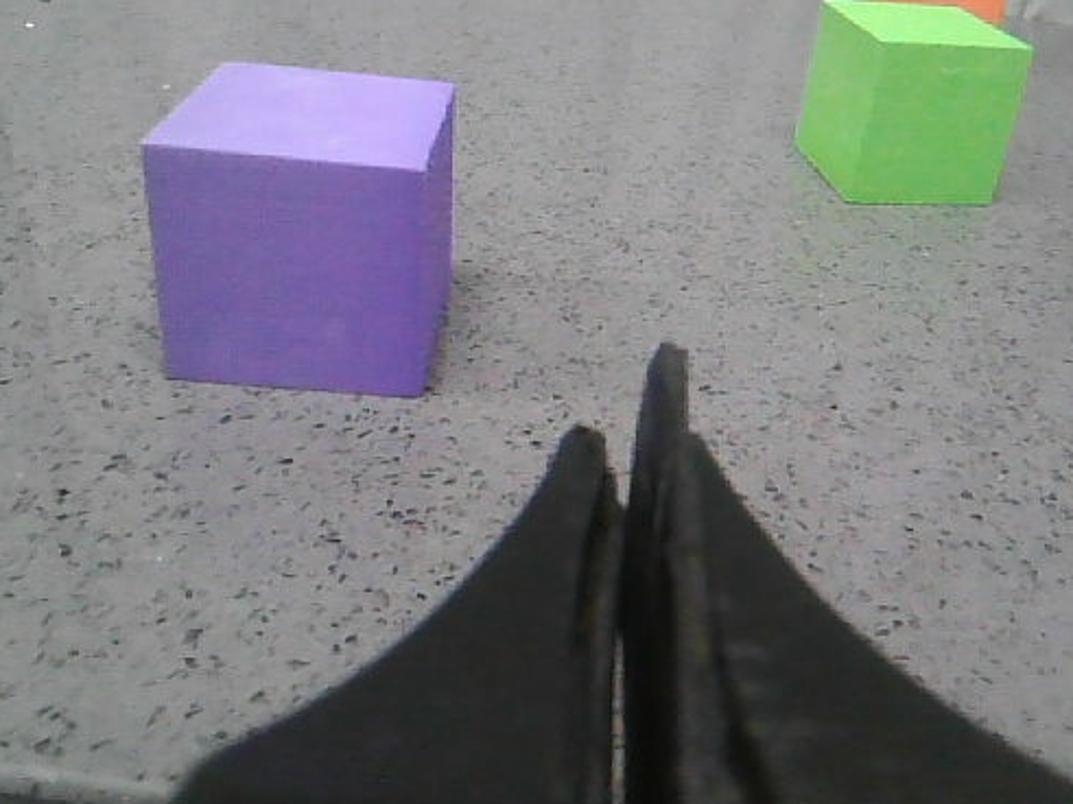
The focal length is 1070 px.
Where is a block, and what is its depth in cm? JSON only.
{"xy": [912, 103], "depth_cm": 38.8}
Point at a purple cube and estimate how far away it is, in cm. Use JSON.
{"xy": [300, 182], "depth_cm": 23.3}
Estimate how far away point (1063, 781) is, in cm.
6.2
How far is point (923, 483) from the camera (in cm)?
25.2
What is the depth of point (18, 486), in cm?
21.7
